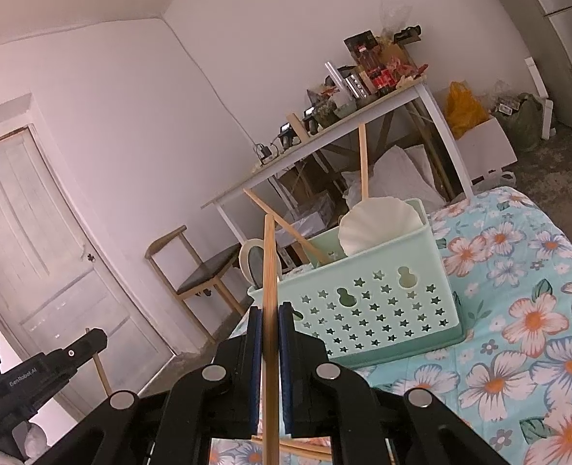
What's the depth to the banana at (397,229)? can't see any banana
